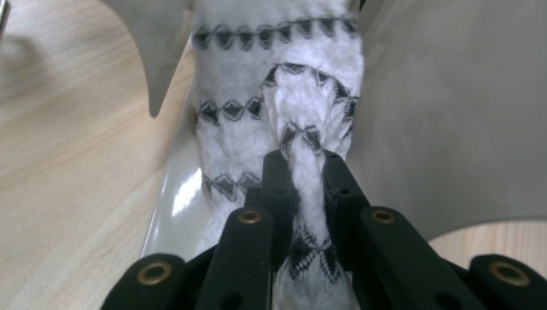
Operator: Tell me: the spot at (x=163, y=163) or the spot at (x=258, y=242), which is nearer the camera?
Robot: The spot at (x=258, y=242)
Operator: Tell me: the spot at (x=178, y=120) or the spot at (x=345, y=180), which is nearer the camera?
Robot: The spot at (x=345, y=180)
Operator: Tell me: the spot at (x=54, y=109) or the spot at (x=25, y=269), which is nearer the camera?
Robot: The spot at (x=25, y=269)
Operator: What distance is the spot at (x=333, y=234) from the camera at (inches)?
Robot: 3.1 inches
